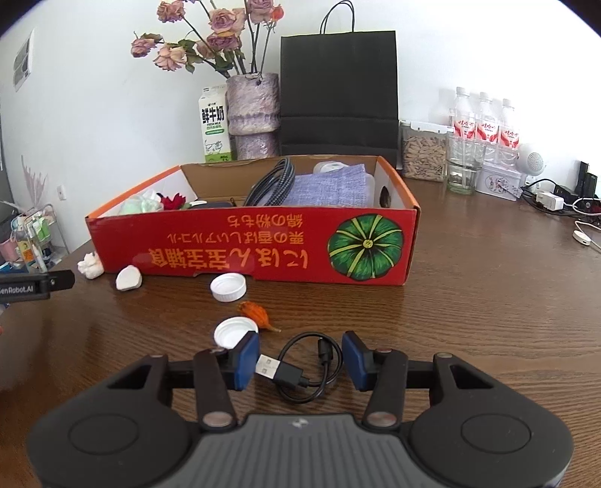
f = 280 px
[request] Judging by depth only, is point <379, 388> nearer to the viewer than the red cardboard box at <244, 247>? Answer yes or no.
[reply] Yes.
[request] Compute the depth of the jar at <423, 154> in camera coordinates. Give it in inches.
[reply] 19.9 in.
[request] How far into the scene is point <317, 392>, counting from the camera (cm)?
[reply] 14.4 cm.
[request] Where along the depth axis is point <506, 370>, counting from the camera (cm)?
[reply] 14.4 cm.
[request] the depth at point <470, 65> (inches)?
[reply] 16.8 in.
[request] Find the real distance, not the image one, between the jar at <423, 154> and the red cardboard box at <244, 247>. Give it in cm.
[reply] 46.7 cm.
